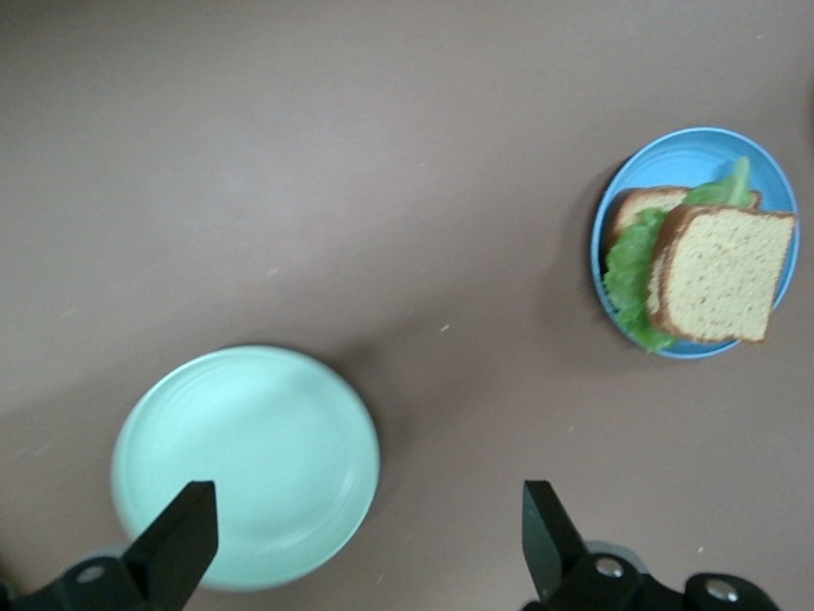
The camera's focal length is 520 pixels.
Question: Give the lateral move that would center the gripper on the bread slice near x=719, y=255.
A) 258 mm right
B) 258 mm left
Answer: A) 258 mm right

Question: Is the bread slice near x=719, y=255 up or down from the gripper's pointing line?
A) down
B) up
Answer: B) up

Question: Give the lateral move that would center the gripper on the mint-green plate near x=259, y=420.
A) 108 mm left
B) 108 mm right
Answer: A) 108 mm left

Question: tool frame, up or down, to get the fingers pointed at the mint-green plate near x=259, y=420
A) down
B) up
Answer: A) down

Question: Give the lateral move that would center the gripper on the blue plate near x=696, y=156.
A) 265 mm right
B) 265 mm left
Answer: A) 265 mm right

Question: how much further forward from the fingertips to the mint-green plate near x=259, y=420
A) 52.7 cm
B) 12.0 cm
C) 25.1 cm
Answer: C) 25.1 cm

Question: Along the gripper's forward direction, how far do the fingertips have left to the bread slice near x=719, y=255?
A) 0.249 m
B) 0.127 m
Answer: A) 0.249 m

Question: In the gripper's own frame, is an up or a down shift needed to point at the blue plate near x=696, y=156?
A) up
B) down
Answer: A) up

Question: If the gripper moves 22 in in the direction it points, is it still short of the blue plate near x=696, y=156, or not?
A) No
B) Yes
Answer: A) No

